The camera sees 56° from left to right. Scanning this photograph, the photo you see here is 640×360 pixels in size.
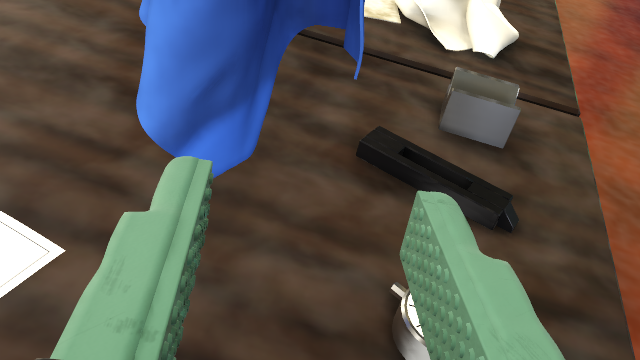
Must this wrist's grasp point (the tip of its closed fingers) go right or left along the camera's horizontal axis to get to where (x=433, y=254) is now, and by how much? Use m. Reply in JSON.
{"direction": "right", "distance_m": 0.027}

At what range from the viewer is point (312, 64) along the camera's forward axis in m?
0.59

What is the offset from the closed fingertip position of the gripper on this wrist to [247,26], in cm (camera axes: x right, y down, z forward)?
(-2.9, -7.4, 10.9)

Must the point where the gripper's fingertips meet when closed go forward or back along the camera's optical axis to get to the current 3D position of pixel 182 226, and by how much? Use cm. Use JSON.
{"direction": "back", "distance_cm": 3.7}

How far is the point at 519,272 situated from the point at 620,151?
7.149 feet

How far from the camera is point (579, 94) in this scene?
2658 mm

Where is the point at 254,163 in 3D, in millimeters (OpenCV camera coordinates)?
(-49, -12, 445)

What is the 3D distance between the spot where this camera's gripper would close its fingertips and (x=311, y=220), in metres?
0.26

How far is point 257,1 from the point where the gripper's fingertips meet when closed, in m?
0.14

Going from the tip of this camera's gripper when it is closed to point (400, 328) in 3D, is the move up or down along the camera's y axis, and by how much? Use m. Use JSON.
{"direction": "down", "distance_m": 0.075}

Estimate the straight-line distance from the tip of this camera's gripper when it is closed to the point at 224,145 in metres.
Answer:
0.15

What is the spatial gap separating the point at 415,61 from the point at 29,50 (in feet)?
1.22

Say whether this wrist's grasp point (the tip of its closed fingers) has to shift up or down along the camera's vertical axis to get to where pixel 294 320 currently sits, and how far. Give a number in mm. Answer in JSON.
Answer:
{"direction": "down", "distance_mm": 72}

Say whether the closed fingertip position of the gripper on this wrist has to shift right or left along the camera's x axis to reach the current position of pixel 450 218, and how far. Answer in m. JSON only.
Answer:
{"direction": "right", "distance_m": 0.033}

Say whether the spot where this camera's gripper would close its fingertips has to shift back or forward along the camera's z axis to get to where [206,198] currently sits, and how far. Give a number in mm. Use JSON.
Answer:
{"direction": "back", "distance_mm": 19}

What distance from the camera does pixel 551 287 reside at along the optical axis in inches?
15.84

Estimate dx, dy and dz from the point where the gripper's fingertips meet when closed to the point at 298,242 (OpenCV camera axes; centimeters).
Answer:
(-1.2, 3.3, 23.6)

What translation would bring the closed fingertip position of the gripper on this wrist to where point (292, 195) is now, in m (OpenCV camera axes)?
(-0.017, 0.004, 0.272)

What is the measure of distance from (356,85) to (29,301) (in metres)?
0.35

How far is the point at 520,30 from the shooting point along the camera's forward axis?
0.77 metres
